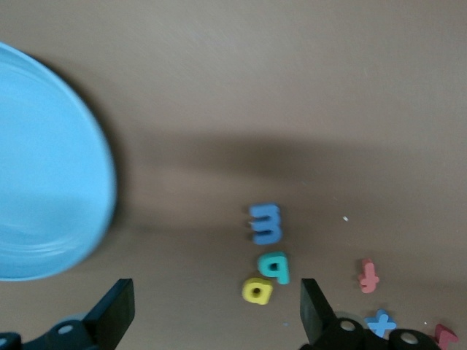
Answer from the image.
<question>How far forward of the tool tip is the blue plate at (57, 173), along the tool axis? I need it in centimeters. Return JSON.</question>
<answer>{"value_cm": 7.7}</answer>
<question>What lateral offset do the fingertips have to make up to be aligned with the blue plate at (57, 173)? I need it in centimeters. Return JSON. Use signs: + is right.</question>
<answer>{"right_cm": -14.0}</answer>
